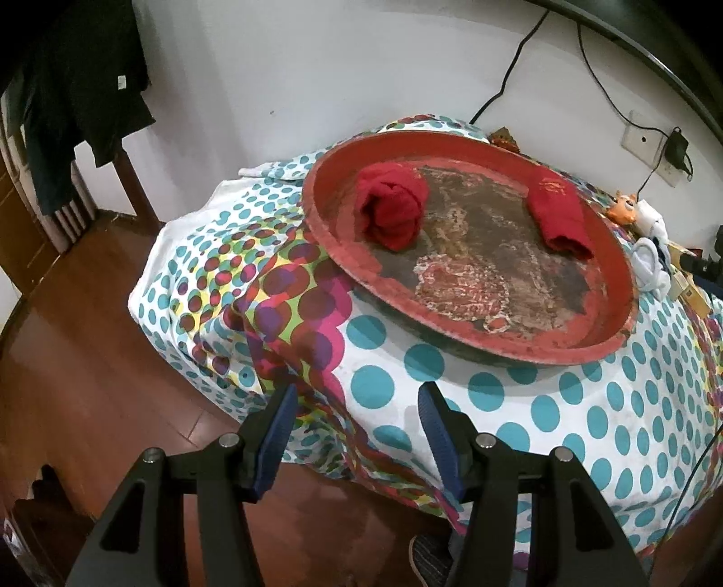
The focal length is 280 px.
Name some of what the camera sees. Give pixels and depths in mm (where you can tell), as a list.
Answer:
- wall socket [646,140]
- rolled red cloth [390,209]: 181 mm
- folded red cloth [558,216]: 202 mm
- round red tray [316,216]: 172 mm

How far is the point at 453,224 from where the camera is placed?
0.23m

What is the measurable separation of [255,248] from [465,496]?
0.35 meters

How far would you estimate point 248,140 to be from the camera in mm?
593

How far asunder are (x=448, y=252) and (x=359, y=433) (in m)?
0.15

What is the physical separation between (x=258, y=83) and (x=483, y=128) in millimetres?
502

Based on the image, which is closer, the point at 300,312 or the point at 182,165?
the point at 300,312

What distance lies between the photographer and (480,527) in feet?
0.14

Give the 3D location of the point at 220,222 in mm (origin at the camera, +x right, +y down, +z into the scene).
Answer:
(-243, -158, 435)

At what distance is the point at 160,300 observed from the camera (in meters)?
0.34

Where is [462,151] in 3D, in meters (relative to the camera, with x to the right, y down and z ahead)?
(0.141, -0.212, 0.306)

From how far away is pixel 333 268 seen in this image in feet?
0.65

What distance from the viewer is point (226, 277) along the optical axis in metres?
0.33

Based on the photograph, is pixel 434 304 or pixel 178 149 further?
pixel 178 149

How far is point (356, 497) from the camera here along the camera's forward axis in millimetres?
592

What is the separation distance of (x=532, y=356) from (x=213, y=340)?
275 mm

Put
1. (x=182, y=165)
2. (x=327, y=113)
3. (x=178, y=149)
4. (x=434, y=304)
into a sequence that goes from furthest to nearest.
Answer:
(x=182, y=165) > (x=178, y=149) > (x=327, y=113) > (x=434, y=304)

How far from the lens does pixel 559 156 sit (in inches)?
13.72
